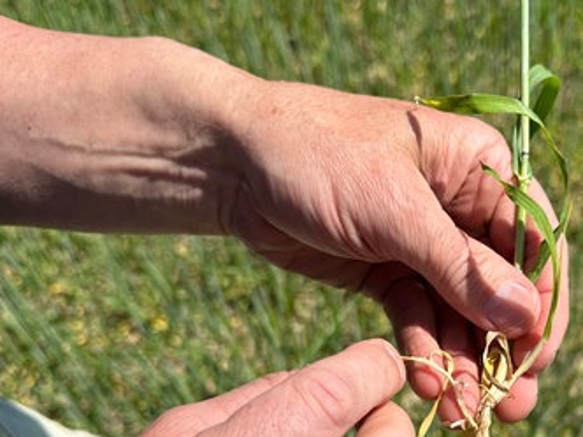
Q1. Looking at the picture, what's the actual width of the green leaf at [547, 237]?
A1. 0.009 metres

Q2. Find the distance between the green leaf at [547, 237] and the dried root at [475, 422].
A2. 0.078 metres

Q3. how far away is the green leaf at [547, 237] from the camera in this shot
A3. 0.515 metres

